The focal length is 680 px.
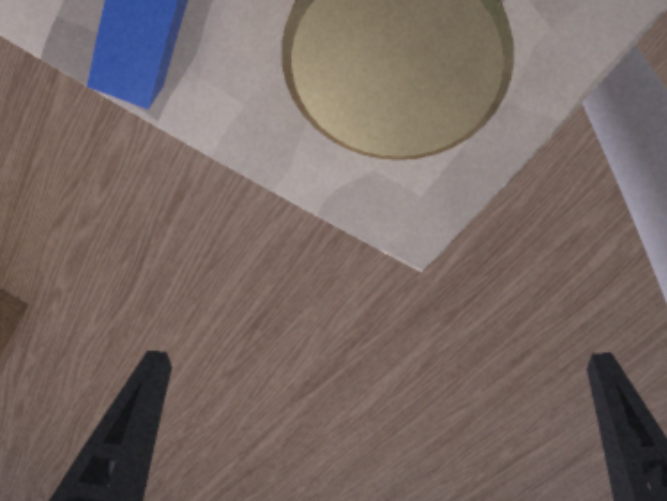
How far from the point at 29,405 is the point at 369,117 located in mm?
2054

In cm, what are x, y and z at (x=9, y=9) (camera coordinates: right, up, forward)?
(-17.4, 12.2, 31.5)

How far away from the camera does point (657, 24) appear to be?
40.09 inches

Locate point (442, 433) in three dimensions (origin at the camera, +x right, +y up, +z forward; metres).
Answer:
(0.293, -0.509, 1.809)

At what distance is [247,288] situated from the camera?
4.944ft

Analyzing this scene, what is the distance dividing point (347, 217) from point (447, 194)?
5.8cm

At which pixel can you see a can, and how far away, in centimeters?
(397, 31), 19.4 centimeters

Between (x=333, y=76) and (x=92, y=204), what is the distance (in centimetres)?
130.0

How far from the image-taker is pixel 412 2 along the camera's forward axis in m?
0.188

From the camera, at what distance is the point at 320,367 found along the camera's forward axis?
166.1cm

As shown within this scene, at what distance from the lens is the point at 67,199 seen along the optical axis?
139.4 centimetres

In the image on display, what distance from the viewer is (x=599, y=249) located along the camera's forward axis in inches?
53.03

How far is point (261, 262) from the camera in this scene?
1450 mm

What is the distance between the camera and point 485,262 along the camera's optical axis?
139.4cm
